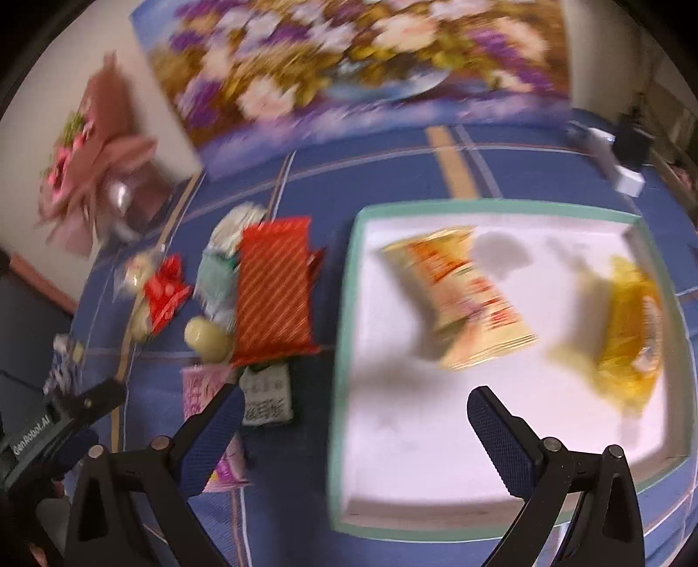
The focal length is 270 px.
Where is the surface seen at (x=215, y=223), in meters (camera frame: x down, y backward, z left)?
(-0.115, -0.319, 0.188)

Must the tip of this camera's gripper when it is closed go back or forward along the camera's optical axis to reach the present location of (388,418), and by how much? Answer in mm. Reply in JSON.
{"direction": "forward", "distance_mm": 35}

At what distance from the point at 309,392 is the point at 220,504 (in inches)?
5.30

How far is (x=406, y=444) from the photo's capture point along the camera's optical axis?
154 mm

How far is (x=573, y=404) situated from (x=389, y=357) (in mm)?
142

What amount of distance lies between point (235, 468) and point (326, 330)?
13.4 cm

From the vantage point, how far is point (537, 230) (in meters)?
0.190

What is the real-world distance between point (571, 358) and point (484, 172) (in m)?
0.207

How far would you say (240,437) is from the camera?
0.183 m

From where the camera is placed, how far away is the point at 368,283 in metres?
0.210

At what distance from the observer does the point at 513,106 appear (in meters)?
0.242

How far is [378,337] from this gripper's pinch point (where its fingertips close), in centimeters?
6.5

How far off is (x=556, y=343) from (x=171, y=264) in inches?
14.95

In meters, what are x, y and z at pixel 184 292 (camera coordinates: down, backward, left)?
(-0.015, -0.236, 0.173)

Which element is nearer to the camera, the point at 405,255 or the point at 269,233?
the point at 405,255

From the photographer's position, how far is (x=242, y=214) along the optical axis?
27.6cm

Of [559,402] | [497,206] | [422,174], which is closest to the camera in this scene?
[559,402]

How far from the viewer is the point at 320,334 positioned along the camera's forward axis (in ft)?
0.676

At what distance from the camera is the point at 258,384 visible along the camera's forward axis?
175mm

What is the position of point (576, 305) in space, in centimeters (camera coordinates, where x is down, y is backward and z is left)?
(-0.1, -15.6, -17.7)

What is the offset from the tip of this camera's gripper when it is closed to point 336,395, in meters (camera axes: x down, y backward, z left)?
(0.016, -0.024, 0.011)

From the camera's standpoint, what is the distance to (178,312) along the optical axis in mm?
265

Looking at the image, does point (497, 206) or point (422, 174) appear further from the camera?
point (422, 174)

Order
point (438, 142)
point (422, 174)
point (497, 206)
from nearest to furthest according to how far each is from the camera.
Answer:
point (497, 206)
point (422, 174)
point (438, 142)

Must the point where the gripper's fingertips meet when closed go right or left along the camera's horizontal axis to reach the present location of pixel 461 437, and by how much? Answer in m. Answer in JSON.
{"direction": "right", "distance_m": 0.069}

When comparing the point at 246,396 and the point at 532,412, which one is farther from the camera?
the point at 246,396

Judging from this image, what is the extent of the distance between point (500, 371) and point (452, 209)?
0.131m
